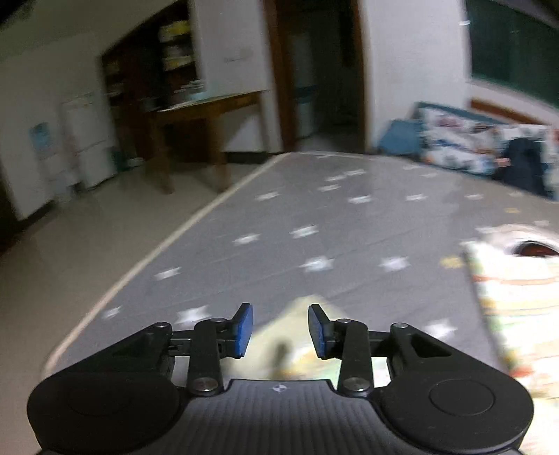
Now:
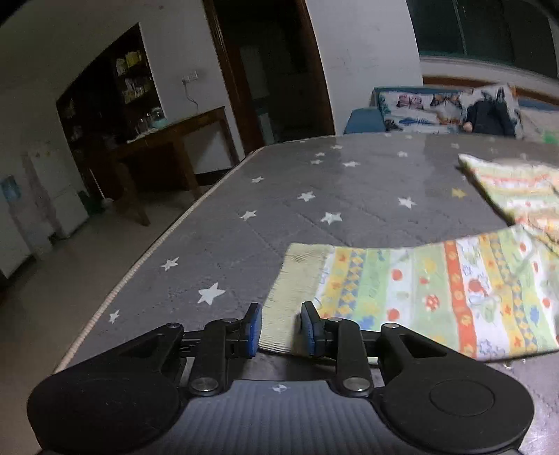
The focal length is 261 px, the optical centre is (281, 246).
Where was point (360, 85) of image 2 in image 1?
[405, 95]
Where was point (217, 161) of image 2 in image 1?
[249, 143]
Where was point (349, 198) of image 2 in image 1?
[347, 243]
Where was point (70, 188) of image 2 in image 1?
[102, 142]
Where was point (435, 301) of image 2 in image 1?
hidden
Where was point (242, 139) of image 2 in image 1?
[279, 124]
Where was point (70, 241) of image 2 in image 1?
[94, 193]
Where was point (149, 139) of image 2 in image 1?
[184, 111]
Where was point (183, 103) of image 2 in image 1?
[226, 79]
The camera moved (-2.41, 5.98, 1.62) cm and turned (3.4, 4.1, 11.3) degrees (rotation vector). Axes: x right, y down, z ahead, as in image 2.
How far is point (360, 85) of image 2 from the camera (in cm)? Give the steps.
Match in image 1: (405, 95)
Lens distortion: too large to triangulate
Depth by eye: about 167.6 cm
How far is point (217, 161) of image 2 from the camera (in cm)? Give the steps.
Match in image 1: (249, 143)
Lens distortion: too large to triangulate
Depth by eye: about 247.0 cm
